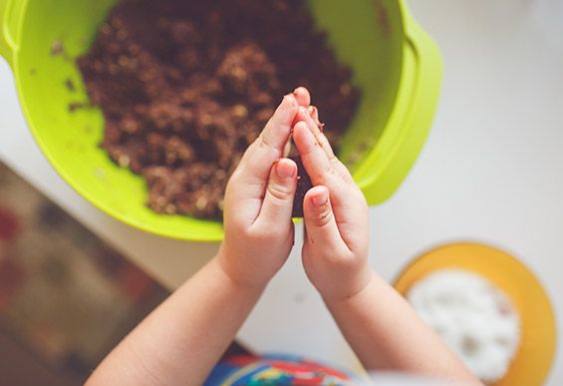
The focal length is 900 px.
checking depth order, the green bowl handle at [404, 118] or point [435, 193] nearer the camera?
the green bowl handle at [404, 118]

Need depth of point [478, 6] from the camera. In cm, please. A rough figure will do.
~70 cm

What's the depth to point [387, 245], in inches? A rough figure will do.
~27 in

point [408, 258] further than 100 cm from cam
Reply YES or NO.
NO

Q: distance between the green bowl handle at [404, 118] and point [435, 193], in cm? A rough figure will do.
~11 cm

